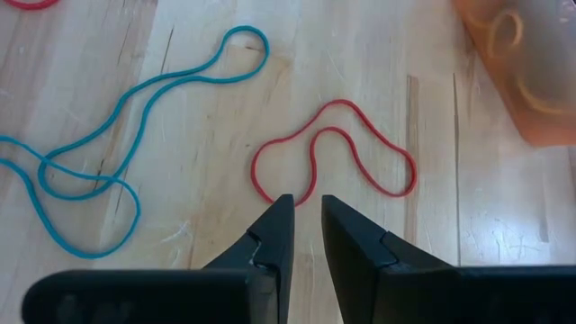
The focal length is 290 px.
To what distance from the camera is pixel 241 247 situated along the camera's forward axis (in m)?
0.07

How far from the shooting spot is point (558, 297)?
0.04m

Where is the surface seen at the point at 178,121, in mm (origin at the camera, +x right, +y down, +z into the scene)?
(-62, -22, 167)

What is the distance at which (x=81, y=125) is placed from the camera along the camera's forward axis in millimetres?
153

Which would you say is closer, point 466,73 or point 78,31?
point 78,31

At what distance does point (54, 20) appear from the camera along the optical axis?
0.16 meters

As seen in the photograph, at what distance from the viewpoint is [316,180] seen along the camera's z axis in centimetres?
18.3

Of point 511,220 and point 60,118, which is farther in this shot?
point 511,220

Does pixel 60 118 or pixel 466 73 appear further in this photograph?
pixel 466 73

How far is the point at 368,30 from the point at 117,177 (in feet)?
0.64

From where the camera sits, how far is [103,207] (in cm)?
14.9

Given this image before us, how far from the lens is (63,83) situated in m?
0.15

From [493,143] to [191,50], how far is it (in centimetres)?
23.3

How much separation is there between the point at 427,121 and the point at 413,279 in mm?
192

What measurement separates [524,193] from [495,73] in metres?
0.10

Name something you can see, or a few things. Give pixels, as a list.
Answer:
- red band (349, 140)

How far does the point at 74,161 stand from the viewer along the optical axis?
14.9 centimetres

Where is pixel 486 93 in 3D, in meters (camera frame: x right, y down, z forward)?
(0.163, -0.055, 0.238)
